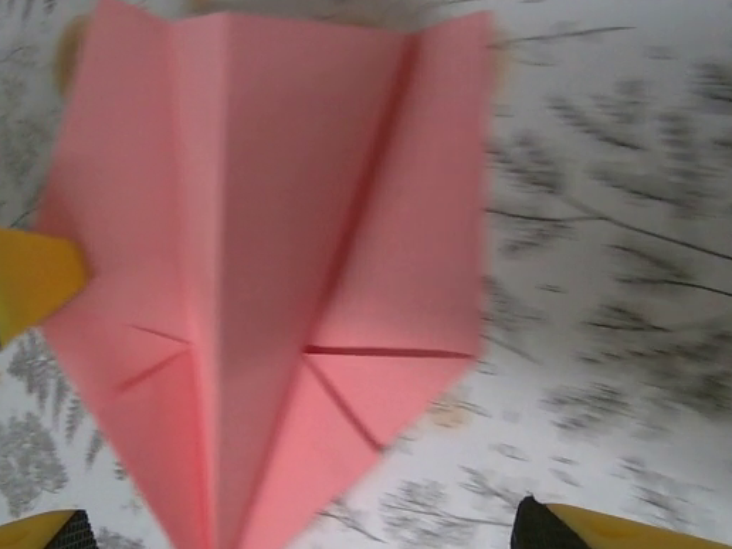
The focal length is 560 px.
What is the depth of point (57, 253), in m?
0.17
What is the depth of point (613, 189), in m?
0.14
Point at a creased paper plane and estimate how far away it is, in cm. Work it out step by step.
Position in the image: (254, 294)
Edges: (77, 298), (481, 315)
Size in the image = √((481 - 77)² + (315 - 298)²) = 404 px
True size ≈ 12.5 cm
Depth = focal length × true size / size in the image = 560 × 12.5 / 404 = 17.3 cm
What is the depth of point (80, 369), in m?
0.18
